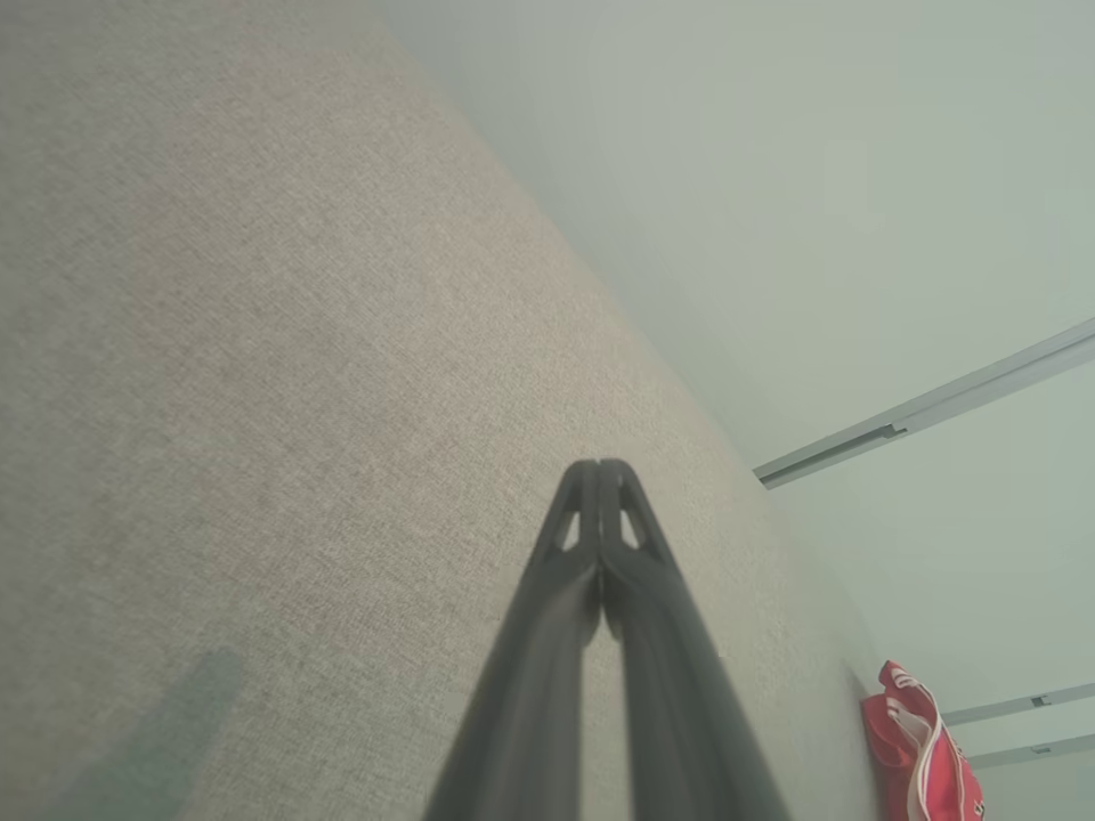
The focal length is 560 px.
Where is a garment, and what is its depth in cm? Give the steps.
Location: (924, 747)
Edge pixels: (872, 757), (951, 736)
Size in the image = sqrt((951 - 872)^2 + (757 - 736)^2) = 82 px
Actual size ≈ 7.0 cm
Depth = focal length * actual size / size in the image = 560 * 7.0 / 82 = 47.8 cm
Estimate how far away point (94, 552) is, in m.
0.14
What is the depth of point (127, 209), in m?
0.17
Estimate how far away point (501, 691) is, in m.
0.06
